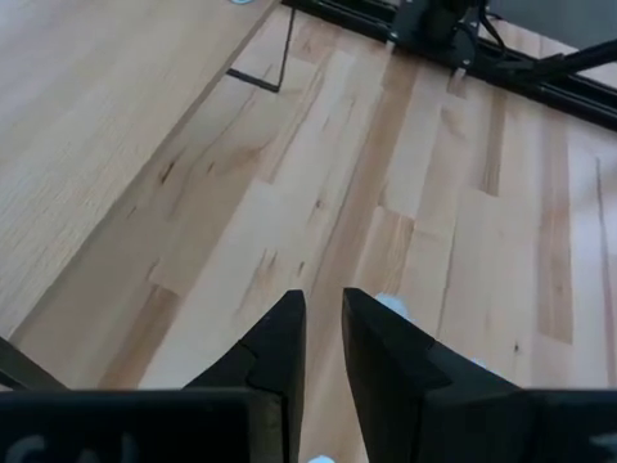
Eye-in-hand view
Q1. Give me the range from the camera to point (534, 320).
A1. Close to 41.7 cm.

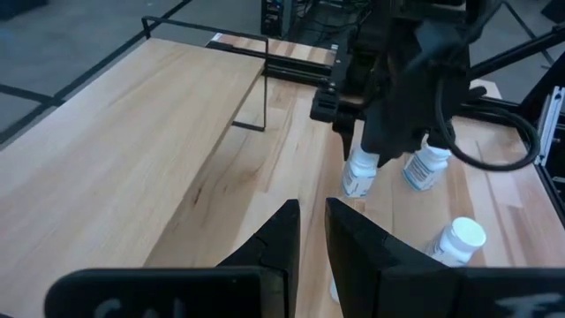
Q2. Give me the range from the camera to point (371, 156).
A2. Close to 40.6 cm.

